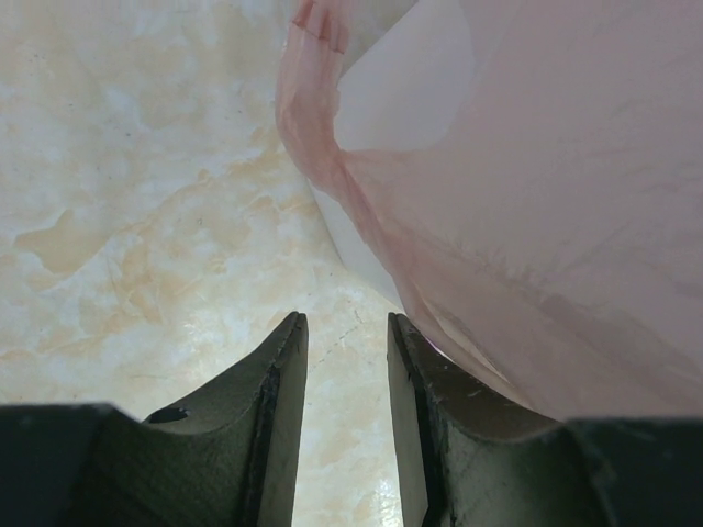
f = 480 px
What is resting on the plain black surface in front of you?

The surface is actually cream with tan marbling, and a thin, see-through pink material with something white under it is on it.

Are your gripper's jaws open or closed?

Open, with a gap between them

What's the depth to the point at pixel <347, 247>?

28.5cm

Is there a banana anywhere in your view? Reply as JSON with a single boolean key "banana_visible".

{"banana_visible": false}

